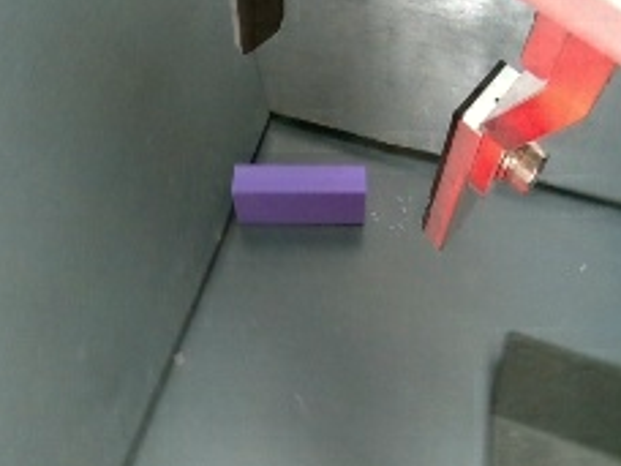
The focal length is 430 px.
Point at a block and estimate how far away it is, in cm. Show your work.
Location: (265, 194)
Endpoints: (232, 194), (366, 194)
Span in the image = 366 - 232 = 134 px
True span ≈ 9.9 cm
Depth = focal length · true span / span in the image = 430 · 9.9 / 134 = 31.8 cm
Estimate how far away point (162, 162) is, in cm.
30.3
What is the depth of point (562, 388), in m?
0.247
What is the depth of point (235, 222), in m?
0.342
